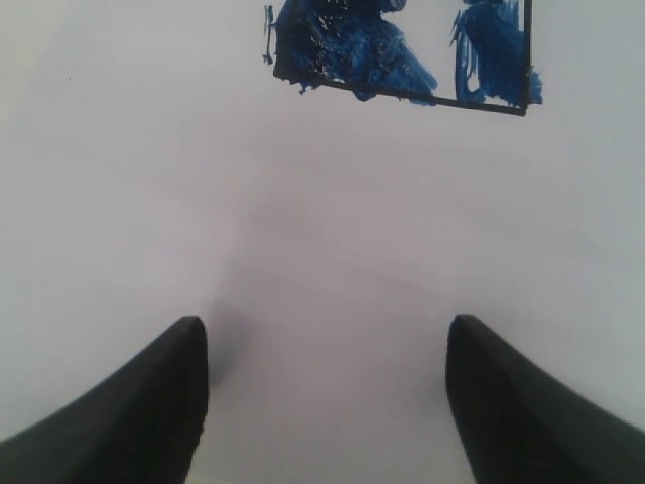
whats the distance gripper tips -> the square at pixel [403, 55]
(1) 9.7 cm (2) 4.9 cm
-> (1) 9.7 cm
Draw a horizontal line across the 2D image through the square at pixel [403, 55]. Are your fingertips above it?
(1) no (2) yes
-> (1) no
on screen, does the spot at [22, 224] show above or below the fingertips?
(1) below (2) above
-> (2) above
